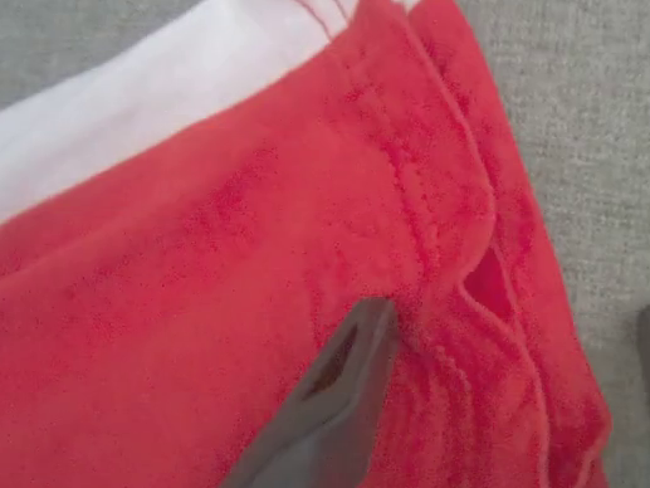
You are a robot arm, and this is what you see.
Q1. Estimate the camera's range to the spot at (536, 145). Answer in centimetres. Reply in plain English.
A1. Along the camera's viewing axis, the spot at (536, 145) is 10.4 centimetres out.

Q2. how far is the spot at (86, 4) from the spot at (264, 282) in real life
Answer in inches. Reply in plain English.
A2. The distance separating the spot at (264, 282) and the spot at (86, 4) is roughly 3.1 inches.

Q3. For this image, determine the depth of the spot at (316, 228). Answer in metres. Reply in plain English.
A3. Measured from the camera, the spot at (316, 228) is 0.117 metres away.

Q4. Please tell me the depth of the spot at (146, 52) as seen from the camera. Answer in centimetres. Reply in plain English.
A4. Measured from the camera, the spot at (146, 52) is 14.1 centimetres away.

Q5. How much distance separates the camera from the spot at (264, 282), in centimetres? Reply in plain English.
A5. The camera sees the spot at (264, 282) at a depth of 11.9 centimetres.

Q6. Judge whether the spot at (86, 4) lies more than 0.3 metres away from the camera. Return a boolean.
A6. False

